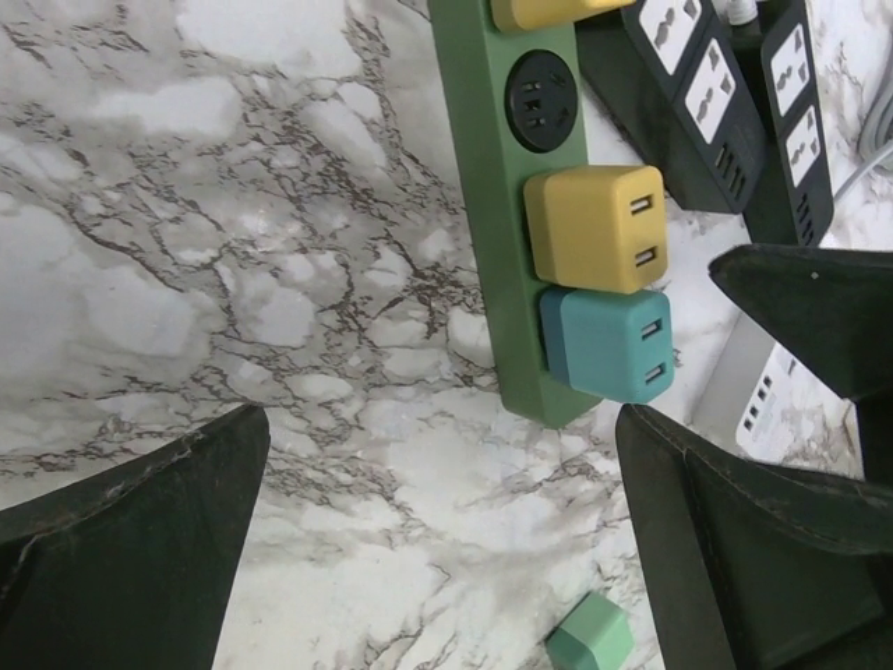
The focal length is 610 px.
<question>Is the green plug at (x=589, y=642) located at a straight-line distance of at most 0.43m from the gripper's fingertips?</question>
<answer>yes</answer>
<question>Determine whether the gripper fingers lie to the left or right of the yellow plug at (x=593, y=203) in image coordinates.</question>
<answer>left</answer>
<question>Would the fingertips end up short of the yellow plug at (x=593, y=203) if the gripper moved forward exactly 0.2m?</question>
<answer>no</answer>
<question>The green plug at (x=589, y=642) won't move. To reach it, does the yellow plug at (x=593, y=203) go up or down in the image?</question>
<answer>down</answer>
